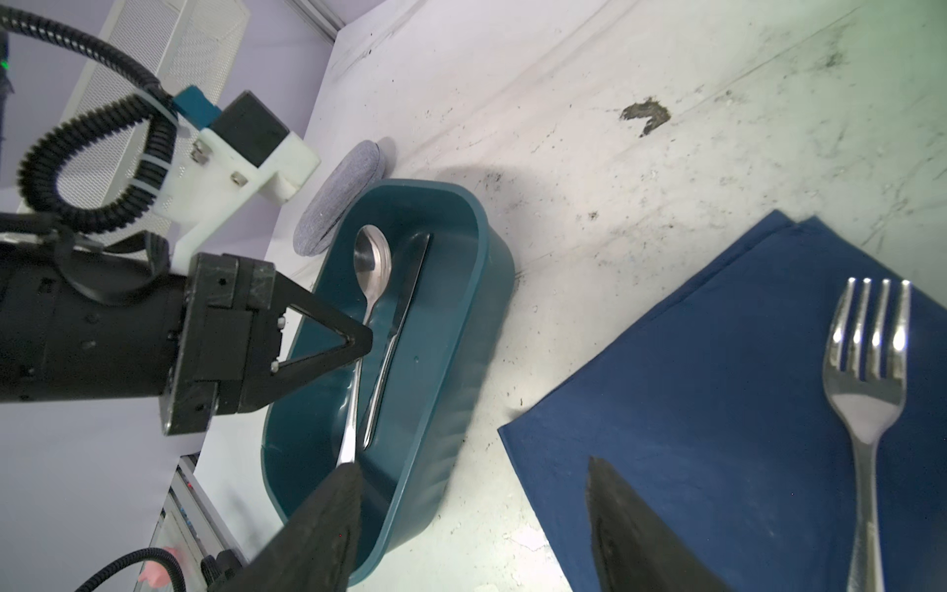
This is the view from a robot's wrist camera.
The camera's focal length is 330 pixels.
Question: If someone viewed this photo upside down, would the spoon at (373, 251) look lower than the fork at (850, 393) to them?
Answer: yes

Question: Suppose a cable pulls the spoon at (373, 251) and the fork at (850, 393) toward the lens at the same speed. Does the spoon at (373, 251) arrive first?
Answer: no

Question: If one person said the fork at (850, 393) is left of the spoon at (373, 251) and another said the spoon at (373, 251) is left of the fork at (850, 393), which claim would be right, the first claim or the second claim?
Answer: the second claim

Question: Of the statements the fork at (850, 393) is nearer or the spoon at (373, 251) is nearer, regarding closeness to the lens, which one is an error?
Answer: the spoon is nearer

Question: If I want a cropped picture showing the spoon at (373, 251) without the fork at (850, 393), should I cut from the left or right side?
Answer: right

